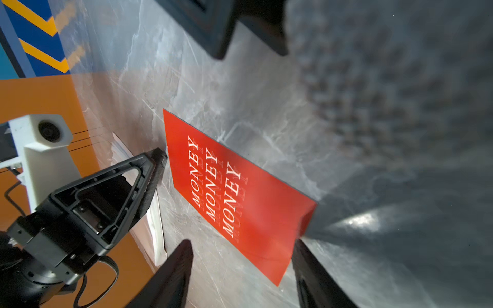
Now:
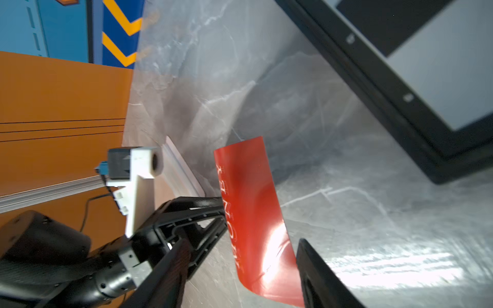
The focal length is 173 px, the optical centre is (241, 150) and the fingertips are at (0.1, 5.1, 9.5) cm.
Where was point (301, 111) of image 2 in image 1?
[175, 49]
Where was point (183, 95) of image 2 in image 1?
[104, 81]
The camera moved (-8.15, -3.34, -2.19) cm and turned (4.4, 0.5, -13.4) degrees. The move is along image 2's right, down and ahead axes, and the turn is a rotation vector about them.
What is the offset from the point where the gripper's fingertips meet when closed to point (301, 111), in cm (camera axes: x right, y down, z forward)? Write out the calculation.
In image 1: (175, 49)
Lens distortion: small
With the camera's turn undone = (175, 49) rotated by (-4.4, -0.5, 13.4) degrees = (199, 54)
Shift in x = 199 - 301 = -102 px
Pixels from centre = 199 - 241 = -42 px
Depth = (focal length * move right - pixels from centre * move ahead) / shift = (173 * (-8.15) - (-42) * (-2.19)) / (-102) = (-1409.95 - 91.98) / (-102) = -1501.93 / (-102) = 14.7 cm
Right of the camera ~ 5.1 cm
Down from the camera ~ -3.1 cm
Offset = (right, down, depth) - fingertips = (5.1, -3.1, 14.7) - (0.1, 5.1, 9.5) = (5.0, -8.2, 5.2) cm
Between the fingers? no
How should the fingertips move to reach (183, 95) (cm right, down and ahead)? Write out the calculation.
In image 1: (104, 81)
Lens distortion: small
With the camera's turn undone = (104, 81) rotated by (-4.4, -0.5, 13.4) degrees = (124, 67)
Shift in x = 124 - 183 = -59 px
Pixels from centre = 124 - 241 = -117 px
Depth = (focal length * move right - pixels from centre * move ahead) / shift = (173 * (-8.15) - (-117) * (-2.19)) / (-59) = (-1409.95 - 256.23) / (-59) = -1666.18 / (-59) = 28.2 cm
Right of the camera ~ -9.4 cm
Down from the camera ~ -8.4 cm
Offset = (right, down, depth) - fingertips = (-9.4, -8.4, 28.2) - (0.1, 5.1, 9.5) = (-9.5, -13.5, 18.7) cm
Between the fingers? no
